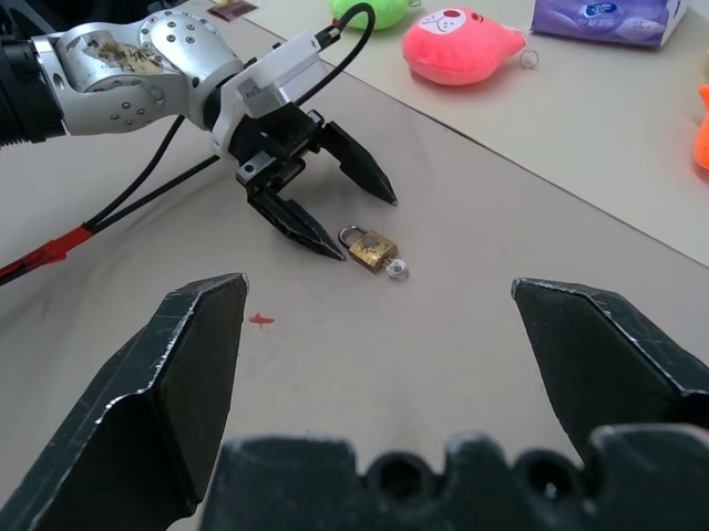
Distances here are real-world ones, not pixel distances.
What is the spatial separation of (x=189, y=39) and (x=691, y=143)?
1.168 ft

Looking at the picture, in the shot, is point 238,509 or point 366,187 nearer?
point 238,509

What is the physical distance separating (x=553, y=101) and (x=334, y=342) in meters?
0.282

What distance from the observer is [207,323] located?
0.075 metres

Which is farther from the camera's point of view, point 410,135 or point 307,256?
point 410,135

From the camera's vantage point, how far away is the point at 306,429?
8.70 inches

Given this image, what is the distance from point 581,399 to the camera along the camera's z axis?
79 mm

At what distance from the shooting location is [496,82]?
0.397m

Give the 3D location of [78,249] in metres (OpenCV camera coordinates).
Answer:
(-0.203, -0.008, 0.325)

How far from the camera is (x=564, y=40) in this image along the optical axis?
42.8 centimetres

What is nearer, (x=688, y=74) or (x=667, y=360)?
(x=667, y=360)

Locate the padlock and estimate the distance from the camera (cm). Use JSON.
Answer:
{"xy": [370, 247], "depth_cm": 28.4}

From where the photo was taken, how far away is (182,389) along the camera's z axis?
65 mm

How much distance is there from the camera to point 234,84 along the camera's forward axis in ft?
0.821

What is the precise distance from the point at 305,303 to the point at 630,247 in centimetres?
20.2

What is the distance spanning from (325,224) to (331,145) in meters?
0.058

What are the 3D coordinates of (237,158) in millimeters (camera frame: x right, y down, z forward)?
(-75, -68, 294)

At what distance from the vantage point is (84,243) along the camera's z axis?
0.327 meters
